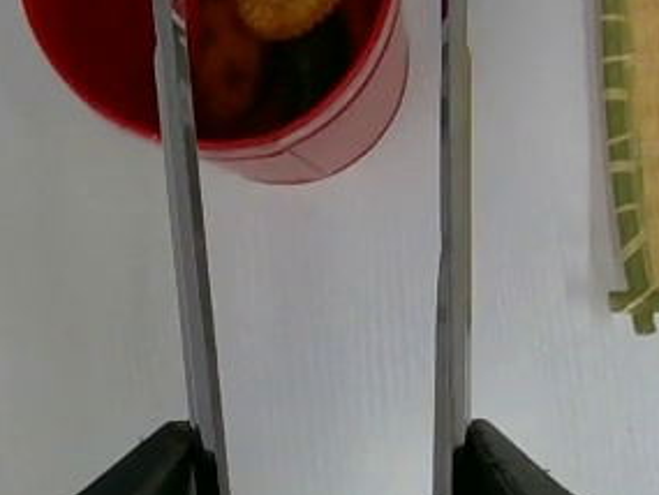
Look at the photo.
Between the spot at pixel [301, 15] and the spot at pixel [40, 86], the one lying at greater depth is the spot at pixel [40, 86].
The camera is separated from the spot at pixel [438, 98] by 39.3cm.
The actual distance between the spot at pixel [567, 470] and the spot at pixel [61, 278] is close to 24.3cm.
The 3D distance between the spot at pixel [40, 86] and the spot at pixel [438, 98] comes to 17.8cm.
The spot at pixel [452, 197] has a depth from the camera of 39.0cm.
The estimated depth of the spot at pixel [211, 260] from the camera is 40.4cm.
